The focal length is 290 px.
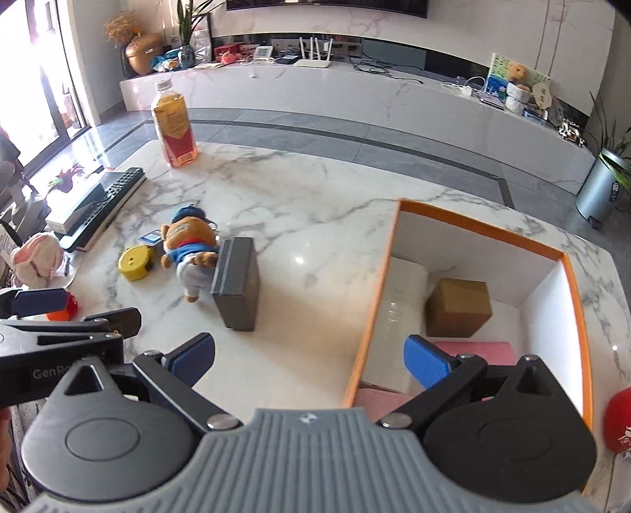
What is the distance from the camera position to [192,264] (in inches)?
11.58

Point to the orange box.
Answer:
(574,284)

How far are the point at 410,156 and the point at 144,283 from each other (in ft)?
4.26

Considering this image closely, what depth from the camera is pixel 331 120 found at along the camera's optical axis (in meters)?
1.51

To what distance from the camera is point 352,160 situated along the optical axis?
1.25 m

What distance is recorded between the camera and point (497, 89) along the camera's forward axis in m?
1.20

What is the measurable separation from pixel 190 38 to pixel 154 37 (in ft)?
1.17

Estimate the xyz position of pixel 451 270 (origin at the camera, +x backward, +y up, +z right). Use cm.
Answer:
(-31.5, -0.4, 16.2)

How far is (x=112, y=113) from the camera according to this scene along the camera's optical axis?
72.93 inches

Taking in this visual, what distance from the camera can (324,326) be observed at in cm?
31.6

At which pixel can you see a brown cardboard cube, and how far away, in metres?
(460, 312), 0.257 metres

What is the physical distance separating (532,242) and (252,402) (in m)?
0.33

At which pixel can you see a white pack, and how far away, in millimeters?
(402, 312), 289 millimeters

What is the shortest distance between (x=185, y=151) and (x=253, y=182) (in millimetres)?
166

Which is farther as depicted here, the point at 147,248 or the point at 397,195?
the point at 397,195

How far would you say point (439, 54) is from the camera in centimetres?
125.6

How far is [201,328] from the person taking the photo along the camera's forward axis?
31.1cm

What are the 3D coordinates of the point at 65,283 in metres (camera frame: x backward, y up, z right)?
(-0.340, -0.027, -0.380)

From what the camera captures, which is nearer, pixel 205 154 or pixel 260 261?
pixel 260 261

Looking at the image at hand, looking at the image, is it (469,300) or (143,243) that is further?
(143,243)
